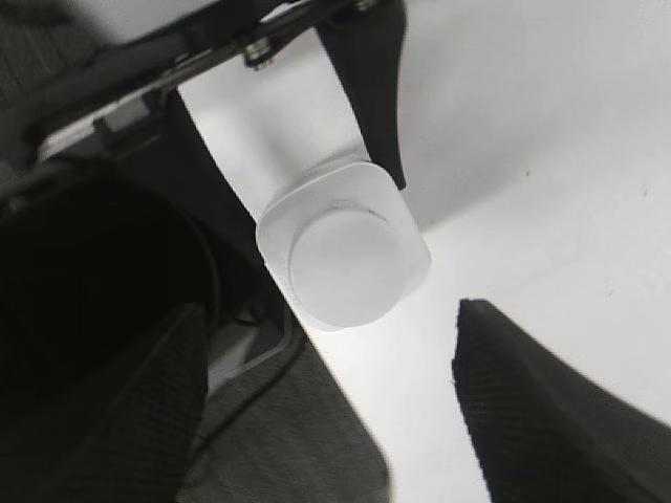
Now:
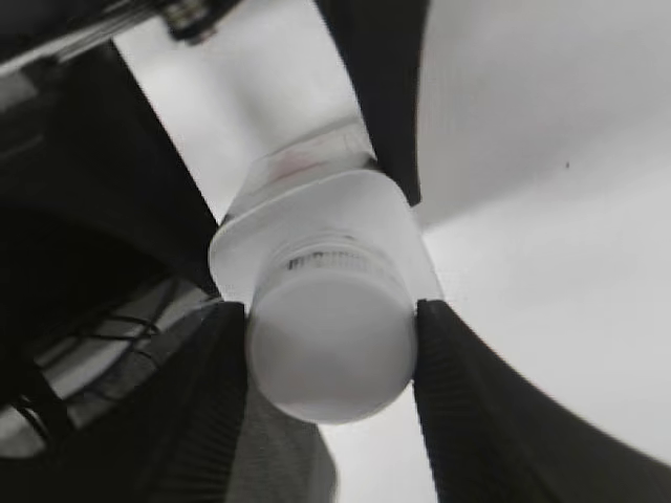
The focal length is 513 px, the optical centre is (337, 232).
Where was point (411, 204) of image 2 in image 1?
[399, 188]
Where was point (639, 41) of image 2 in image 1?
[568, 74]
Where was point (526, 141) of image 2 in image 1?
[493, 157]
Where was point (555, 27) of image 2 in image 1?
[503, 69]
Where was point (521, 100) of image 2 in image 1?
[484, 125]
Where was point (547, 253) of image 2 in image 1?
[522, 247]
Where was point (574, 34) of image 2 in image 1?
[518, 73]
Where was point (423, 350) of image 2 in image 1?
on the gripper
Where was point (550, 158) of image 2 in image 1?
[513, 169]
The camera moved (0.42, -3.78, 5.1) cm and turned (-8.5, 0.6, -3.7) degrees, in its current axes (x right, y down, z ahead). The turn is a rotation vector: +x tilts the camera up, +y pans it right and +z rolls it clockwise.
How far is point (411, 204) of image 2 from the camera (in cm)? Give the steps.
In image 1: (399, 188)
Lens distortion: small
Without the rotation = (399, 188) rotated by (8.5, -0.6, 3.7) degrees = (400, 114)
Parallax in y = 114 - 204 = -90 px
Pixels from centre = 114 - 232 = -118 px
Depth = (focal length * move down - pixels from centre * move ahead) / parallax = (513 * (-3.78) - (-118) * 5.1) / (-90) = (-1939.14 - (-601.8)) / (-90) = -1337.34 / (-90) = 14.9 cm
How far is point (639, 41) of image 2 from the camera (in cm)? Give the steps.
In image 1: (568, 74)
Lens distortion: small
Without the rotation = (568, 74) rotated by (8.5, -0.6, 3.7) degrees = (587, 3)
Parallax in x = 587 - 639 = -52 px
Pixels from centre = 587 - 337 = 250 px
Depth = (focal length * move right - pixels from centre * move ahead) / parallax = (513 * 0.42 - 250 * 5.1) / (-52) = (215.46 - 1275) / (-52) = -1059.54 / (-52) = 20.4 cm
